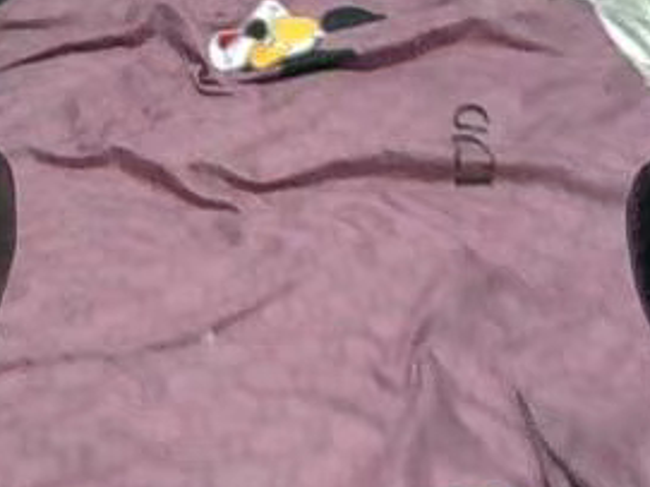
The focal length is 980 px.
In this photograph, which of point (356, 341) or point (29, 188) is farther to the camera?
point (29, 188)

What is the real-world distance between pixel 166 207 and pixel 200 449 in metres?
0.184

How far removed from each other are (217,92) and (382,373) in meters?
0.288

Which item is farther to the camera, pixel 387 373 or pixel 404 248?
pixel 404 248

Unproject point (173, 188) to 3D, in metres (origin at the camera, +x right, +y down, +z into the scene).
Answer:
(-0.089, -0.033, 0.571)

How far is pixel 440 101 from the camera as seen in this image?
0.653 meters

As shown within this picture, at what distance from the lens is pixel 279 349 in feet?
1.523

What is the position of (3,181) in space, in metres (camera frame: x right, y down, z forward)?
(-0.033, -0.006, 0.099)

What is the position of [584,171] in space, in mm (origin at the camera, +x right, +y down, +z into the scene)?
(153, -44, 589)

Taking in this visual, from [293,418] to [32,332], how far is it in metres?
0.137

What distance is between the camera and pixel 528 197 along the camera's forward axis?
22.73 inches

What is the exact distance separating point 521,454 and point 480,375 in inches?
1.92

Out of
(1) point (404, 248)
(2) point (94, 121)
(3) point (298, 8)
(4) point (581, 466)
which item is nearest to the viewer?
(4) point (581, 466)

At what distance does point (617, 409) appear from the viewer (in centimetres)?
45.3

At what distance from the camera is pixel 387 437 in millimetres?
423

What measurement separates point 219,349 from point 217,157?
6.64 inches

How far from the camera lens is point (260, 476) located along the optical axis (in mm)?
402

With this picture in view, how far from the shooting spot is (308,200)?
56.8 centimetres

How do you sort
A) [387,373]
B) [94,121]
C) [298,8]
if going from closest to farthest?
[387,373] < [94,121] < [298,8]

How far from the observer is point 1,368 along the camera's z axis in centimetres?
45.2

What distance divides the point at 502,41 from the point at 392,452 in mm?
394

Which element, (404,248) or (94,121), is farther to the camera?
(94,121)

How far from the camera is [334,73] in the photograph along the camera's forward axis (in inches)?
27.22
